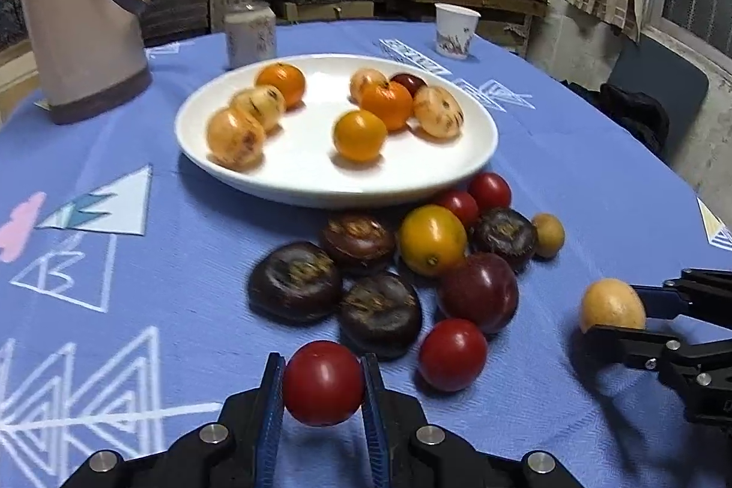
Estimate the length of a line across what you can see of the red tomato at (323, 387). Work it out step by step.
Real span: about 2.8 cm
Opposite edges: (323, 340), (323, 427)
Apparent span = 427 - 340 = 87 px
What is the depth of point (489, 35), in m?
1.26
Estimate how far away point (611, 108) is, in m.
0.84
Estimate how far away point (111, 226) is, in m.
0.23
